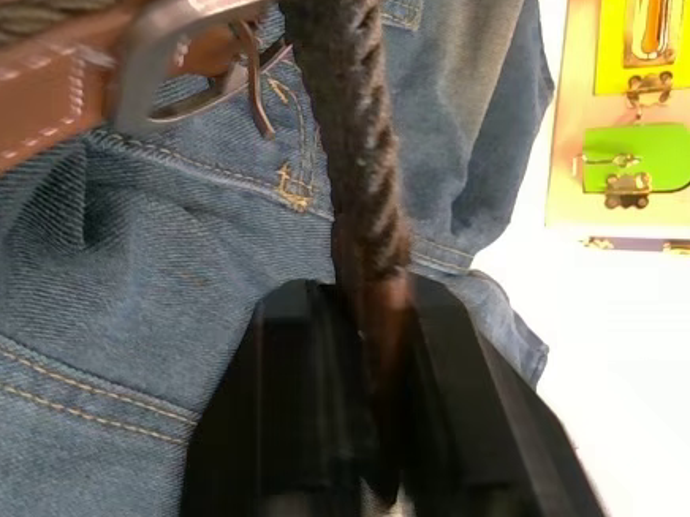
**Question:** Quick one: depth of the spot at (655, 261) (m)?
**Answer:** 0.571

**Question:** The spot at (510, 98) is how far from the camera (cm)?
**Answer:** 34.5

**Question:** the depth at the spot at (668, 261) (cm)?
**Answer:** 56.5

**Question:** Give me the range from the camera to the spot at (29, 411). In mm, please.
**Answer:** 125

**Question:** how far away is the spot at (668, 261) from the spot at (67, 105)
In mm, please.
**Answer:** 588

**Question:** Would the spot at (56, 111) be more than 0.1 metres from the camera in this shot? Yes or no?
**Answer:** No.

